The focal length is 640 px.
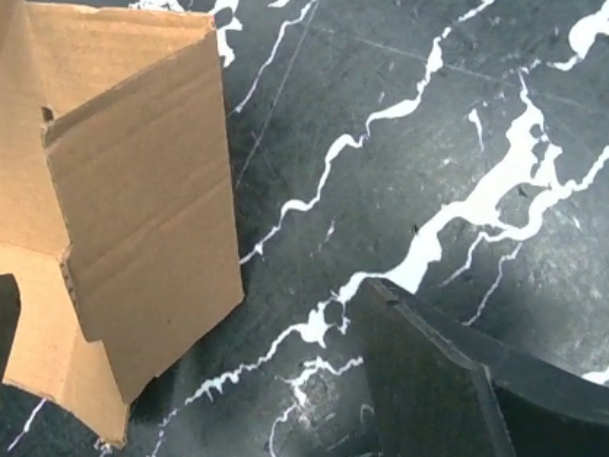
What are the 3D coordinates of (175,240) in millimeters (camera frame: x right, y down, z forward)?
(-32, 3, 153)

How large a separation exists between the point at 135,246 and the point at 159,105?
3.2cm

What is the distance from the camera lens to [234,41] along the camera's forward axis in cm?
20.1

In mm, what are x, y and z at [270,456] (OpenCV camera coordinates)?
(-11, 68, 190)

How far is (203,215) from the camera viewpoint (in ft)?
0.52

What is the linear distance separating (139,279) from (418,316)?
0.07 metres

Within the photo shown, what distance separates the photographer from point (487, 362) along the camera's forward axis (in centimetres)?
9.4

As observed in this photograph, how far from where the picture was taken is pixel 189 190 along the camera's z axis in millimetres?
150

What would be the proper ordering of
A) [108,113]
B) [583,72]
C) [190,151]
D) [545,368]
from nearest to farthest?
[545,368] → [108,113] → [190,151] → [583,72]

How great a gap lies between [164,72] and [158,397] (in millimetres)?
113

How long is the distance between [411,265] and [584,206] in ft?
0.15

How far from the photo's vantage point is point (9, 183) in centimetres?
19.5

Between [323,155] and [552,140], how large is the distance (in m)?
0.06

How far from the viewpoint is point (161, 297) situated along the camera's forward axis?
156mm

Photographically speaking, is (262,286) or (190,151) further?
(262,286)

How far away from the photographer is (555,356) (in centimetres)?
17.4

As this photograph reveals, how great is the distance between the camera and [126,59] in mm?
146

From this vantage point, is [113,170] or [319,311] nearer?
[113,170]

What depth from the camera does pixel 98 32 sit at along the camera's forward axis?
0.14 meters

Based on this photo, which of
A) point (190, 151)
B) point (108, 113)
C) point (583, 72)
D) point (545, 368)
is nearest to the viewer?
point (545, 368)

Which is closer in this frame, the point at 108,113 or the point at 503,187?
the point at 108,113

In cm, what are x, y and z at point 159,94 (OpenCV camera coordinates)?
(-3.1, -2.9, 13.1)

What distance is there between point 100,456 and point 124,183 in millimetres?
115
